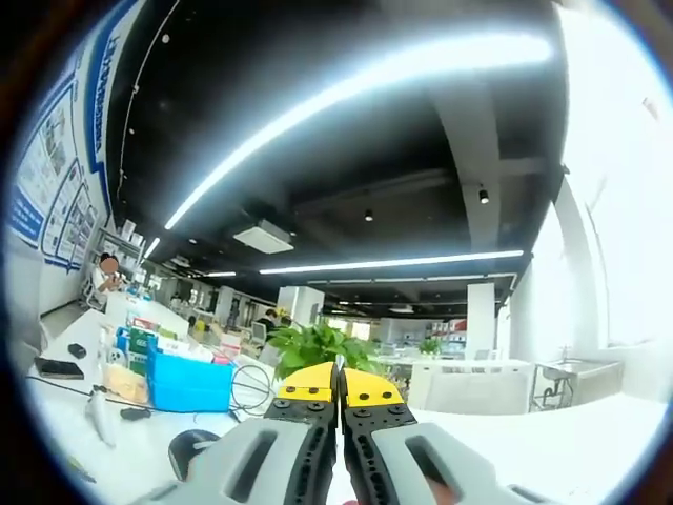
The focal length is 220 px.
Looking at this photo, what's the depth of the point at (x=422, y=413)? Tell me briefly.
The z-distance from the camera to the point at (x=422, y=413) is 659 mm.

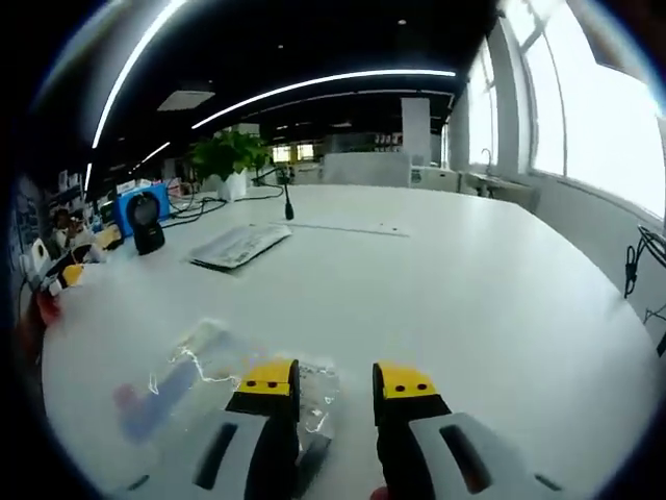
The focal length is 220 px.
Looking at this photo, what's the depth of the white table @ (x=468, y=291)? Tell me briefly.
The z-distance from the camera to the white table @ (x=468, y=291) is 217 mm.

